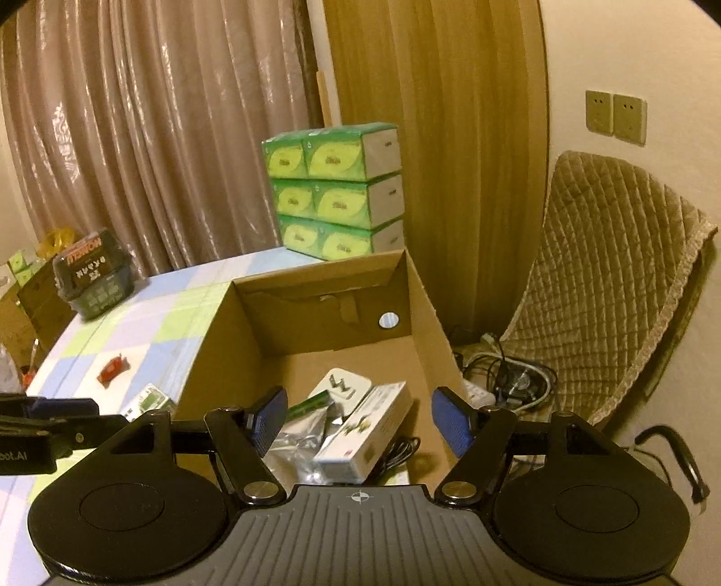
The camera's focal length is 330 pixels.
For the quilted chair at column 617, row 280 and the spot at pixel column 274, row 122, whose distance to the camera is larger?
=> spot at pixel column 274, row 122
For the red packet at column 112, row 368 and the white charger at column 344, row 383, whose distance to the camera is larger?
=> red packet
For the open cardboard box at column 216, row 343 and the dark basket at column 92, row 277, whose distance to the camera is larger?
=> dark basket
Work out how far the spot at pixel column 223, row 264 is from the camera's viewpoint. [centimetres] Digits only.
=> 72.6
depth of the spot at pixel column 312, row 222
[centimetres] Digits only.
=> 61.8
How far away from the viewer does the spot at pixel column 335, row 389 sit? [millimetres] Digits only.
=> 347
